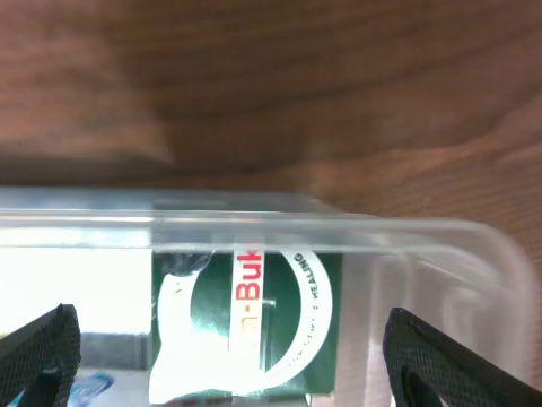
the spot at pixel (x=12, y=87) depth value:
0.14m.
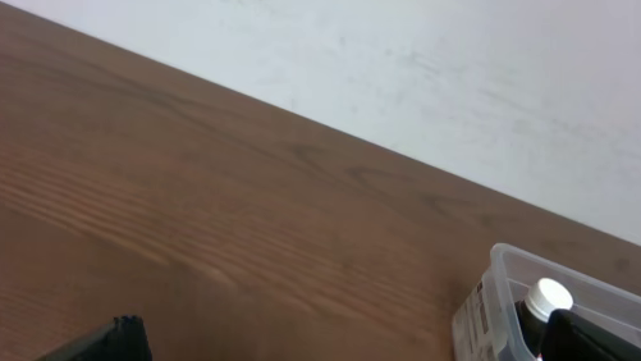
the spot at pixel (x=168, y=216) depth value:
0.40m.
